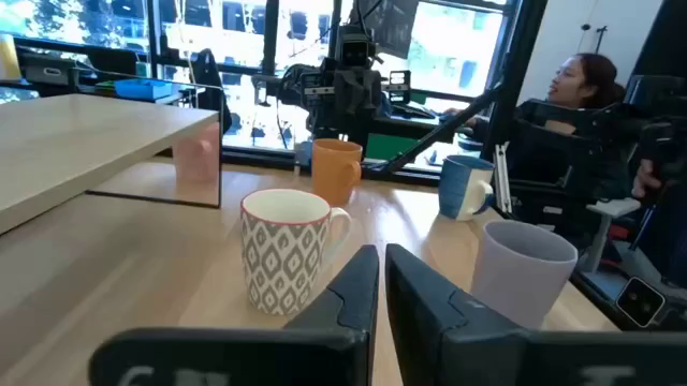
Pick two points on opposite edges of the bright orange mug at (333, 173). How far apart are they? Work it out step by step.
Real span ≈ 8.7 cm
Opposite edges: (312, 173), (361, 173)
Span in the image = 361 − 312 = 49 px
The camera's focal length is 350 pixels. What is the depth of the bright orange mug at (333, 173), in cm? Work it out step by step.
Distance = focal length × real span ÷ span in the image = 350 × 8.7 ÷ 49 = 62.1 cm
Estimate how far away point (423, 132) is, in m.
1.264
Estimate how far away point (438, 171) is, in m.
0.841
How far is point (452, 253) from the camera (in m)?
0.511
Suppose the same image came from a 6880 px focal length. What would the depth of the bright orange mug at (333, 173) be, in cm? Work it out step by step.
Distance = focal length × real span ÷ span in the image = 6880 × 8.7 ÷ 49 = 1221.6 cm
